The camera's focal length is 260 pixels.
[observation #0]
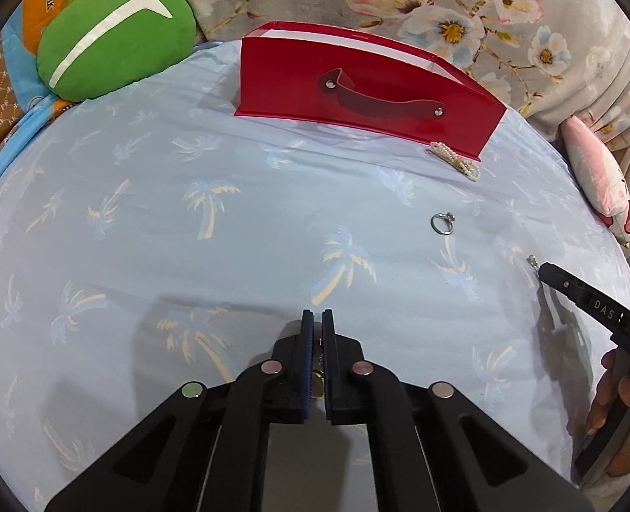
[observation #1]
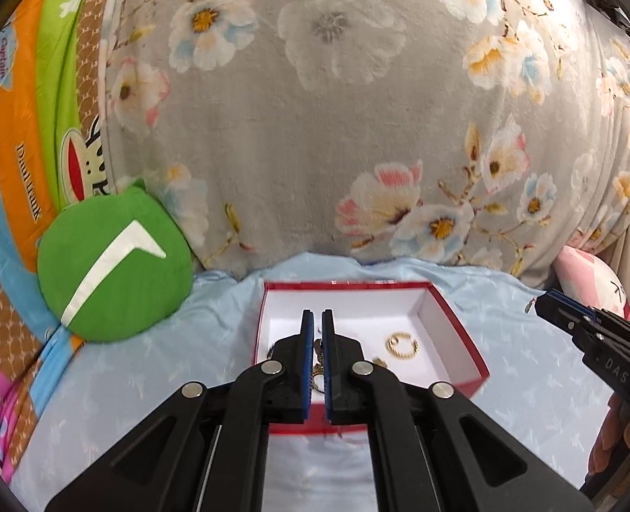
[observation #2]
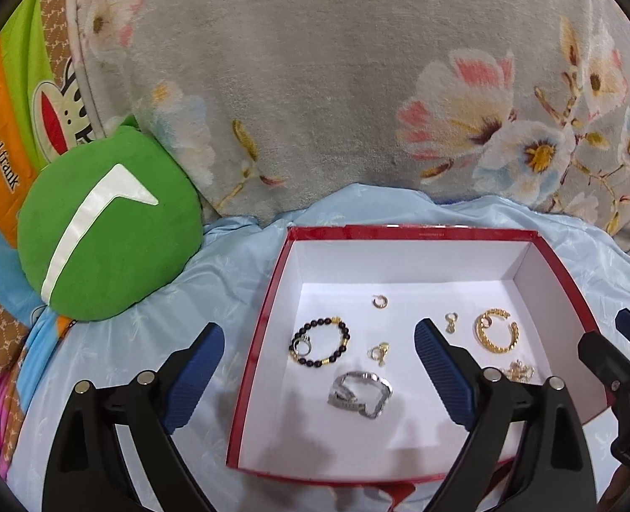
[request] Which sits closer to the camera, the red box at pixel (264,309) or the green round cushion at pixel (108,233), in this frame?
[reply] Of the red box at pixel (264,309) and the green round cushion at pixel (108,233), the lower depth value goes to the red box.
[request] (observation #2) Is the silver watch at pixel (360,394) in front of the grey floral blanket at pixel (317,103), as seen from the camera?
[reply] yes
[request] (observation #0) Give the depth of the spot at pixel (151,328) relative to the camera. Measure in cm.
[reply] The camera is separated from the spot at pixel (151,328) by 11.2 cm.
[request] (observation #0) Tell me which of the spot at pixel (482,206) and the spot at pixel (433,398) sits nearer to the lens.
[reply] Between the spot at pixel (482,206) and the spot at pixel (433,398), the one closer to the camera is the spot at pixel (433,398).
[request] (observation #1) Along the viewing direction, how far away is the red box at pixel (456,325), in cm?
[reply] The distance from the camera to the red box at pixel (456,325) is 38.6 cm.
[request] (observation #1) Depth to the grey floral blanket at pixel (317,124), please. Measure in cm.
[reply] Looking through the camera, the grey floral blanket at pixel (317,124) is about 41.1 cm away.
